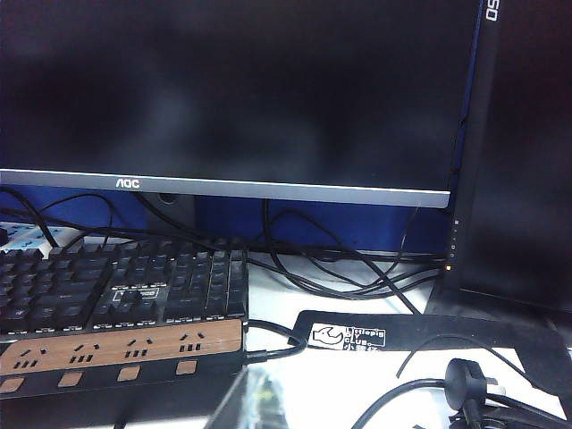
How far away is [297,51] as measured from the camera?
0.353m

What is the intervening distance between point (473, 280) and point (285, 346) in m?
0.200

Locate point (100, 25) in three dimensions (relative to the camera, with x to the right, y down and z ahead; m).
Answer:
(-0.168, -0.165, 0.359)

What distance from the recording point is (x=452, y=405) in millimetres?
303

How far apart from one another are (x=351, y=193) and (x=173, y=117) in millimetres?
181

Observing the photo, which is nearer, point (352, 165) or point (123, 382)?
point (123, 382)

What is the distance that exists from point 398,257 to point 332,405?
24.8 cm

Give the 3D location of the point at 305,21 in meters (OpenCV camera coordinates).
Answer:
(0.012, -0.162, 0.344)

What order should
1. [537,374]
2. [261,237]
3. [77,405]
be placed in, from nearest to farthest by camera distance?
1. [77,405]
2. [537,374]
3. [261,237]

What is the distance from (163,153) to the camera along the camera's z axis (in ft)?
1.294

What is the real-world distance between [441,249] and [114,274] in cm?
40.8

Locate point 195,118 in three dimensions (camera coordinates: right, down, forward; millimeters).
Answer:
(-90, -89, 380)

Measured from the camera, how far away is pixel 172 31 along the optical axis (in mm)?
356

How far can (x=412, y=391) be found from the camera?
1.108 feet

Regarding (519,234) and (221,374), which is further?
(519,234)

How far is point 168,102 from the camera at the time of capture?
37.8 centimetres

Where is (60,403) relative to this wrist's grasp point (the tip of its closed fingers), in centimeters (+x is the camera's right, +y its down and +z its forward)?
(-15.8, 10.0, 19.8)

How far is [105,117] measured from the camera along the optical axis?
1.272 feet

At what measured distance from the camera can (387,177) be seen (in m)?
0.381

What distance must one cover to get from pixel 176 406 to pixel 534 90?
0.376 metres

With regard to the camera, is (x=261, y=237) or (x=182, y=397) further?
(x=261, y=237)

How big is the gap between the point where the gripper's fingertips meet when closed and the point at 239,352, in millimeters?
241

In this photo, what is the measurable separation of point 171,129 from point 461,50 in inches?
10.42

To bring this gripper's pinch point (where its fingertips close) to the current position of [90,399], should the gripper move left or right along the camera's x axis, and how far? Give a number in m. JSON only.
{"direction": "left", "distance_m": 0.136}

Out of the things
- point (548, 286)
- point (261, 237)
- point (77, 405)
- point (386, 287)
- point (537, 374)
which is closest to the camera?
point (77, 405)

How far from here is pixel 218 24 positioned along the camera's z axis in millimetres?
351

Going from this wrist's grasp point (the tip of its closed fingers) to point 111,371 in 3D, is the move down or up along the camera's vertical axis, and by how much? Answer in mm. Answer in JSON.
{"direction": "down", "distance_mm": 83}
